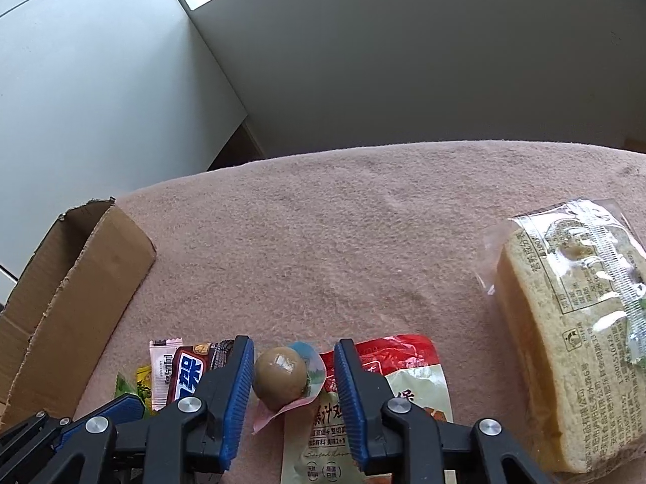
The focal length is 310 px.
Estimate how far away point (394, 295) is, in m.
0.148
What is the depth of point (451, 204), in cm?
16.3
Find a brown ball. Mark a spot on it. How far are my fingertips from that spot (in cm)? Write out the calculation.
Where the fingertips would meet: at (293, 353), depth ≈ 12.9 cm
Brown ball: at (282, 375), depth ≈ 12.0 cm
Forward = object depth - fingertip depth = 12.0 - 12.9 = -0.9 cm
Right of the fingertips ≈ -0.4 cm
Down from the fingertips ≈ 0.7 cm
Distance = √(forward² + right² + down²) = √((-0.9)² + (-0.4)² + 0.7²) = 1.2 cm
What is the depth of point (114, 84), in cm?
39.5
